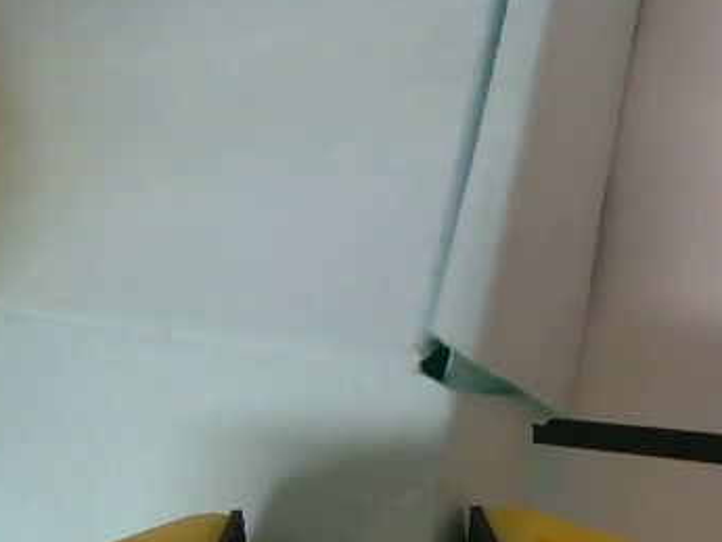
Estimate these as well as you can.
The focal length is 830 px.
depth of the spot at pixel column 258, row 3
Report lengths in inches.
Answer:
Maybe 4.8 inches.
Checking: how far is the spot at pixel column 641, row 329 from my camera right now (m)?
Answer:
0.120 meters.
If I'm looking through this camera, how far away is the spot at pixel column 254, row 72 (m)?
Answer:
Around 0.117 meters.
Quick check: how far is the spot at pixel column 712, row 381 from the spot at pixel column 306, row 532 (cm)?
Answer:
Best guess: 5.9 centimeters.
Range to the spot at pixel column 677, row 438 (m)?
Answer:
Maybe 0.114 meters.
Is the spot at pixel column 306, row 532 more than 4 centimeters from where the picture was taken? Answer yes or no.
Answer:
Yes.
